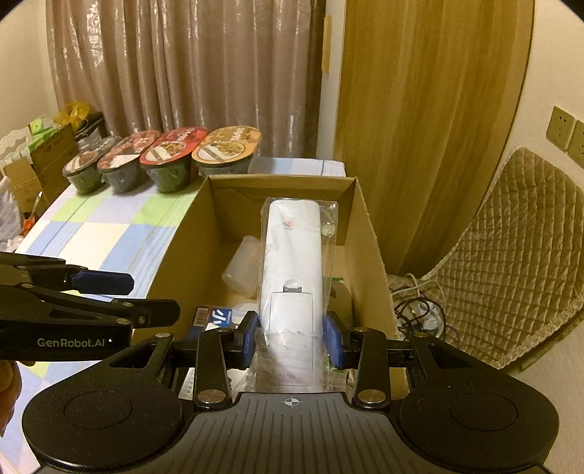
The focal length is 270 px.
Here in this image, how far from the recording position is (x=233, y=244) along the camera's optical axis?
44.6 cm

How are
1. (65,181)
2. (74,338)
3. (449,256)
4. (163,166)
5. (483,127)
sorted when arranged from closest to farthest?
(74,338)
(163,166)
(483,127)
(449,256)
(65,181)

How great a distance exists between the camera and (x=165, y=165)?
49.3cm

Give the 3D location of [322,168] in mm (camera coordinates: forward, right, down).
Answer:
(640, 79, -203)

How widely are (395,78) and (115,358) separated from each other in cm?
67.6

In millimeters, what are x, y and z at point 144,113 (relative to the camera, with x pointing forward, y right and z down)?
(1278, -842, -801)

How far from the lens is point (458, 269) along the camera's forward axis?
0.701 metres

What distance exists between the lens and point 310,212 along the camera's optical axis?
18.1 cm

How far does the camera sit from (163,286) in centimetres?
24.9

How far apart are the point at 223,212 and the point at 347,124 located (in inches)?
15.45

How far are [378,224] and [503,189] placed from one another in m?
0.396

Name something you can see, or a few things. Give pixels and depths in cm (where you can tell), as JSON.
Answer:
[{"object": "translucent bottle", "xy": [243, 270], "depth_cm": 37.2}, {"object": "clear plastic bag", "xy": [292, 263]}, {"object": "open cardboard box", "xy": [183, 255], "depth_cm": 29.7}]

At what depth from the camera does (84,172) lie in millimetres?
520

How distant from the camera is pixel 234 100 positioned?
1332mm

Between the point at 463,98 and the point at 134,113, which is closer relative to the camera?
the point at 463,98

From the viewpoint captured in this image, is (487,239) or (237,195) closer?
(237,195)

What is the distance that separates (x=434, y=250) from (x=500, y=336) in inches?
17.36

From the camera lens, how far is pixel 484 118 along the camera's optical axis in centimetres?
52.2
